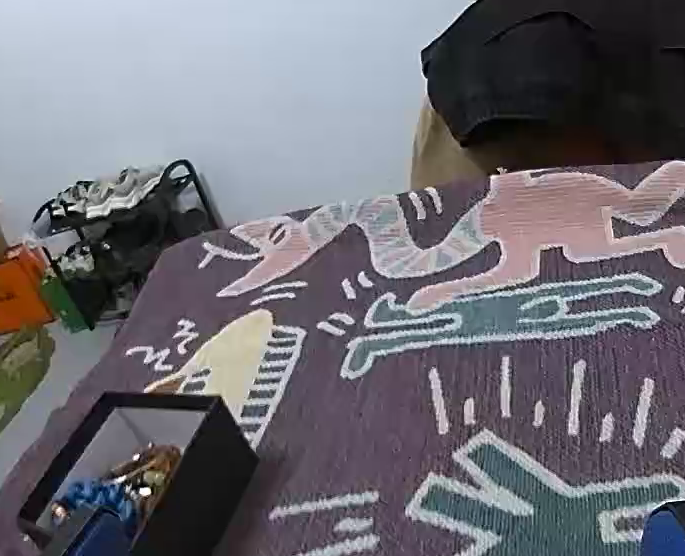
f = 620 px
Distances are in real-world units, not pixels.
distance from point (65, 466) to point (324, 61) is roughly 1.6 m
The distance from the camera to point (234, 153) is 2.0 m.
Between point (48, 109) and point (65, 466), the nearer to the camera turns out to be point (65, 466).
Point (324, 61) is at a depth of 1.8 m.
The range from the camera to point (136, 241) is 2.0 m.
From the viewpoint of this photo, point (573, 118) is 0.7 m away.
